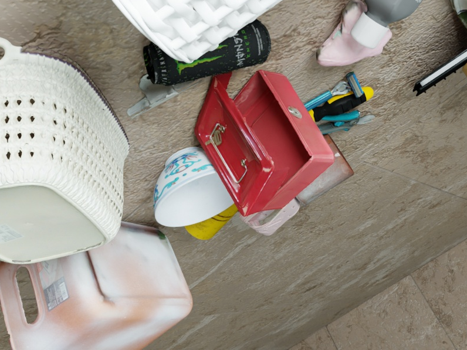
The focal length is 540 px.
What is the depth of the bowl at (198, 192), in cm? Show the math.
Opposite edges: (155, 218), (221, 179)
Physical span across the view ≈ 11.3 cm
Apparent span = sqrt((221 - 155)^2 + (218 - 179)^2) = 77 px
Distance from the camera = focal length * physical span / apparent span = 540 * 11.3 / 77 = 79.2 cm
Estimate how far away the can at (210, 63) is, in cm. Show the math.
Opposite edges: (145, 68), (270, 39)
Physical span across the view ≈ 14.2 cm
Apparent span = sqrt((270 - 145)^2 + (68 - 39)^2) = 128 px
Distance from the camera = focal length * physical span / apparent span = 540 * 14.2 / 128 = 59.9 cm
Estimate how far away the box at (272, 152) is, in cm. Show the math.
Opposite edges: (214, 76), (289, 202)
Physical span across the view ≈ 19.3 cm
Apparent span = sqrt((289 - 214)^2 + (202 - 76)^2) = 147 px
Distance from the camera = focal length * physical span / apparent span = 540 * 19.3 / 147 = 70.9 cm
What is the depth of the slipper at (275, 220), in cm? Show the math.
Opposite edges: (246, 224), (300, 205)
Physical span across the view ≈ 10.1 cm
Apparent span = sqrt((300 - 246)^2 + (224 - 205)^2) = 57 px
Distance from the camera = focal length * physical span / apparent span = 540 * 10.1 / 57 = 95.7 cm
